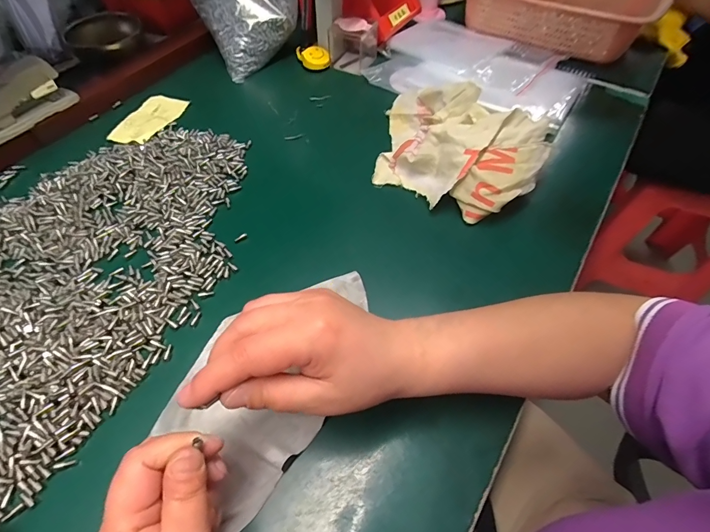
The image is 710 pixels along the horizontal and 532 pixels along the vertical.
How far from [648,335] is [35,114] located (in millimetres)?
666

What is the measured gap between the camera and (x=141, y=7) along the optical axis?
1.909 feet

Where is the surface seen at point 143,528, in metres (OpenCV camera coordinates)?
(-0.104, 0.129, 0.178)

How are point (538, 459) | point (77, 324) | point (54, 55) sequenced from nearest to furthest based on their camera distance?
point (77, 324), point (538, 459), point (54, 55)

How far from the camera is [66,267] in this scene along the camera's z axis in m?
0.363

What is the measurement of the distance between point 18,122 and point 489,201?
553 mm

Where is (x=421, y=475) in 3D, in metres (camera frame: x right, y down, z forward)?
(0.047, 0.148, 0.263)

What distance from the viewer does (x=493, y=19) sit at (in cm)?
62.5

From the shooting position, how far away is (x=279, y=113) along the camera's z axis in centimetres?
52.1

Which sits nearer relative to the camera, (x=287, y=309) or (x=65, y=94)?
(x=287, y=309)

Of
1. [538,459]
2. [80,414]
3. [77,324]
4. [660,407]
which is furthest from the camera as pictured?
[538,459]

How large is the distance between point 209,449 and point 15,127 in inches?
19.23

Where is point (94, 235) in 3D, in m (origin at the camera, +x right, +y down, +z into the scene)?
(-0.270, -0.032, 0.386)

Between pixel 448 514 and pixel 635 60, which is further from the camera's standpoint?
pixel 635 60

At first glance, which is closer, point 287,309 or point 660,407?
point 287,309

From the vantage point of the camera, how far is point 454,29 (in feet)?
2.085

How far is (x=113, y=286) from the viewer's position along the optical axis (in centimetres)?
35.1

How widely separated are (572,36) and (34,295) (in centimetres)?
76.2

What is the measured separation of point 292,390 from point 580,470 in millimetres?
425

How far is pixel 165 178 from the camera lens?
1.403 ft

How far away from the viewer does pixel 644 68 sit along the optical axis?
605 mm

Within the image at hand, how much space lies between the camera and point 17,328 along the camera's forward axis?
313 mm

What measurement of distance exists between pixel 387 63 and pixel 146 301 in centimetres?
48.6
